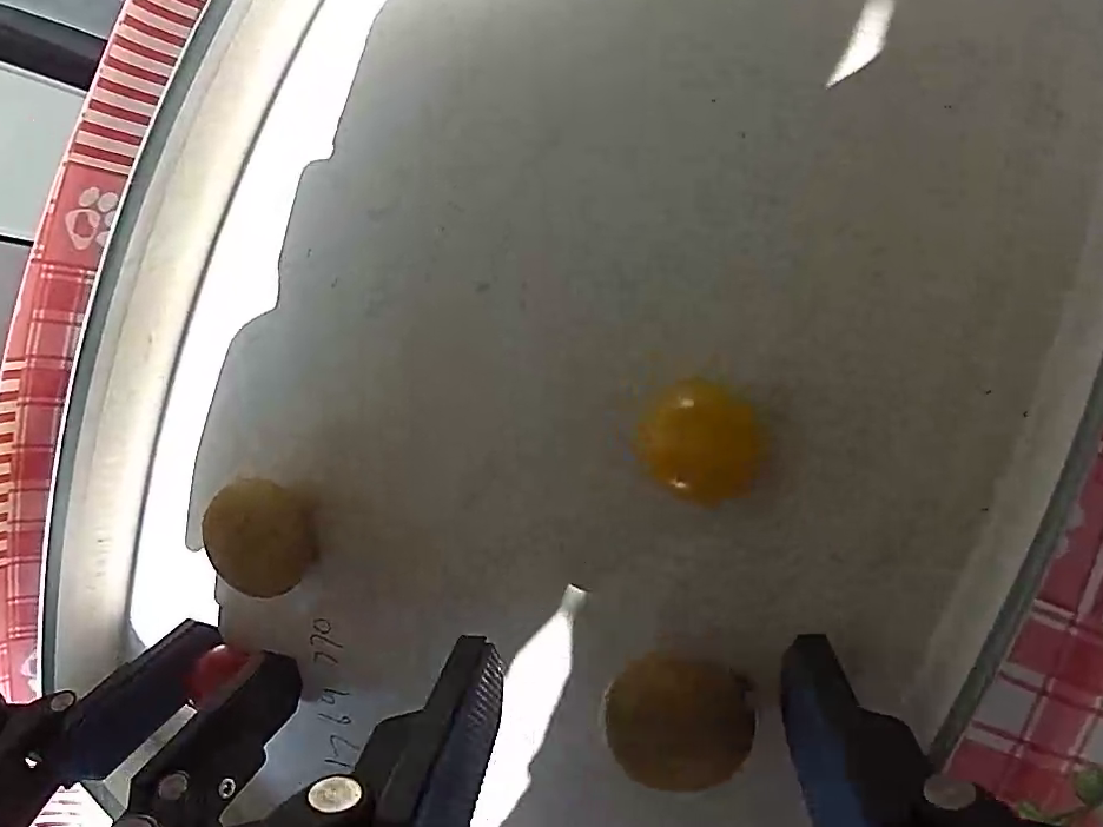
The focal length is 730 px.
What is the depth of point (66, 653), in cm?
16.4
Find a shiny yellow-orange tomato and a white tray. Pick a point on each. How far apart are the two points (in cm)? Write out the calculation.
Shiny yellow-orange tomato: at (699, 437), depth ≈ 11.6 cm
White tray: at (568, 97), depth ≈ 13.9 cm
Gap in the image plane ≈ 7.8 cm
Depth gap = 13.9 - 11.6 = 2.3 cm
Straight-line distance = √(gap in the image plane² + depth gap²) = √(7.8² + 2.3²) = 8.1 cm
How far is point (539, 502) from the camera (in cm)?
14.2
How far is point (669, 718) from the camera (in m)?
0.120
